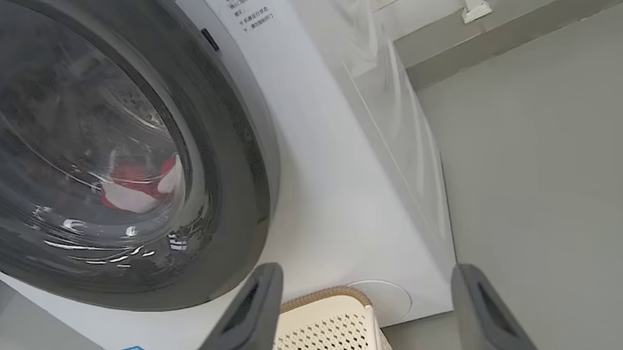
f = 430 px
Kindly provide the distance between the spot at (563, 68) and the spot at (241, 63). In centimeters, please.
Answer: Looks like 81.7 cm.
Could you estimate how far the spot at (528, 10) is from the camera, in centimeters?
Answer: It's 109.5 cm away.
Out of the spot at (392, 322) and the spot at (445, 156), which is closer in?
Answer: the spot at (392, 322)
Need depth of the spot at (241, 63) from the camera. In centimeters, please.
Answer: 42.3 cm, roughly.
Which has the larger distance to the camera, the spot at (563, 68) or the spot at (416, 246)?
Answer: The spot at (563, 68) is further.
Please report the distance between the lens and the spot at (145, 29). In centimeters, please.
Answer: Depth: 34.9 cm.
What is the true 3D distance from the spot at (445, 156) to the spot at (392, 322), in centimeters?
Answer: 44.1 cm or so.
